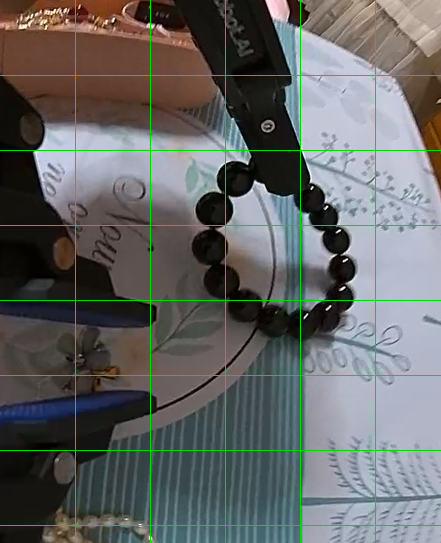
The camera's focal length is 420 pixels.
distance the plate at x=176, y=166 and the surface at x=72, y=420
17.2 centimetres

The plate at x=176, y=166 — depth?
22.4 centimetres

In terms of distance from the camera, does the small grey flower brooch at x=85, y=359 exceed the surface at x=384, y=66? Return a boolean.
false

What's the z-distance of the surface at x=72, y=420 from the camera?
7.6 centimetres

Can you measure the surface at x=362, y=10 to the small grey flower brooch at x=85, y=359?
173.7 centimetres

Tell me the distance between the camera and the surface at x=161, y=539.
12.9 centimetres

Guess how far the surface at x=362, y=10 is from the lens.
136.0 centimetres

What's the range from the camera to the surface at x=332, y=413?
18.2 centimetres

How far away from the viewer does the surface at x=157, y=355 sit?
16.6 centimetres

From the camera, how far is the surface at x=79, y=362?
15.3 centimetres

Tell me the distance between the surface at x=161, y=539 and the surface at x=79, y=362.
7.5 centimetres

